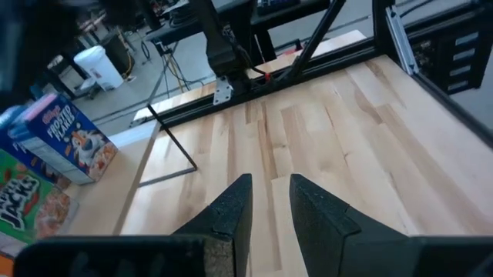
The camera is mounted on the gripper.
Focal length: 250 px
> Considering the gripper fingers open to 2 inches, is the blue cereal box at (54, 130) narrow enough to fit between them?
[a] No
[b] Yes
a
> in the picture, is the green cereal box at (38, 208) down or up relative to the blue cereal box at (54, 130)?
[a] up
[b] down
b
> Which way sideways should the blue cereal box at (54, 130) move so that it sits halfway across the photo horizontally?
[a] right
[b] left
a
